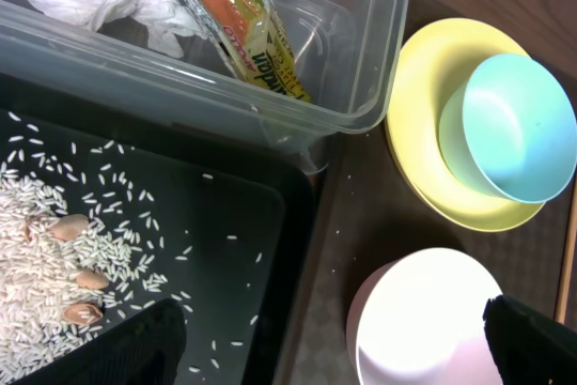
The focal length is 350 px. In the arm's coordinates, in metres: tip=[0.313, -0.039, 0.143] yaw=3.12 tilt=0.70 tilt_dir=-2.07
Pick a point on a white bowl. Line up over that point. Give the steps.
White bowl: at (417, 341)
Spot straight below the gripper: (250, 275)
Gap right in the picture ~ 0.127 m
Gap up in the picture ~ -0.051 m
Picture right, in the arm's axes = (cos(yaw), sin(yaw)) = (cos(3.12), sin(3.12)) = (-1.000, 0.022)
Picture up, in the arm's axes = (-sin(yaw), cos(yaw)) = (-0.022, -1.000)
Move = gap right * picture right + gap up * picture up = 0.127 * (-1.000, 0.022) + (-0.051) * (-0.022, -1.000) = (-0.126, 0.054) m
New position = tip + move = (0.313, -0.039) + (-0.126, 0.054) = (0.187, 0.015) m
Length of the move = sqrt((-0.126)**2 + 0.054**2) = 0.137 m
Lined up already (within 0.02 m)? 0.137 >= 0.02, so no
